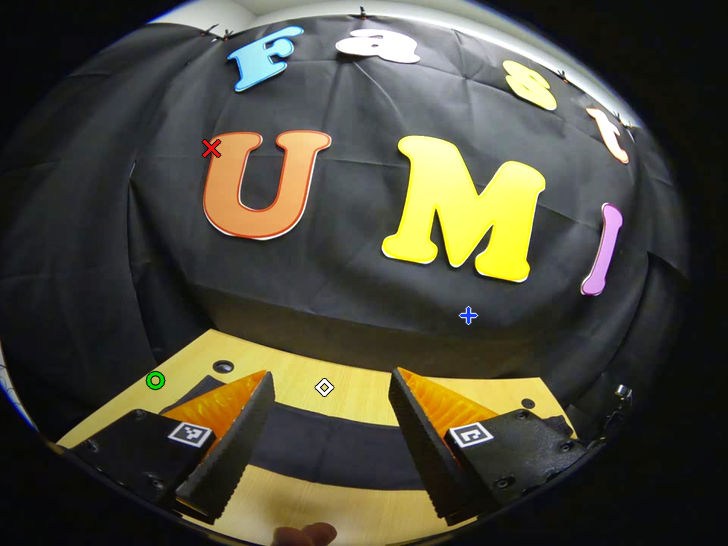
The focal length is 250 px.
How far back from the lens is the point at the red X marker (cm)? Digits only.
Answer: 44.7
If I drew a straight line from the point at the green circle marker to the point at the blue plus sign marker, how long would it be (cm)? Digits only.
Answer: 73.4
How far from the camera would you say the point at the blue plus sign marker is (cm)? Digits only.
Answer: 52.0
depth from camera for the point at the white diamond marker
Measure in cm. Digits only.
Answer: 49.9
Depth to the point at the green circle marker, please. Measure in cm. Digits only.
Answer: 33.0
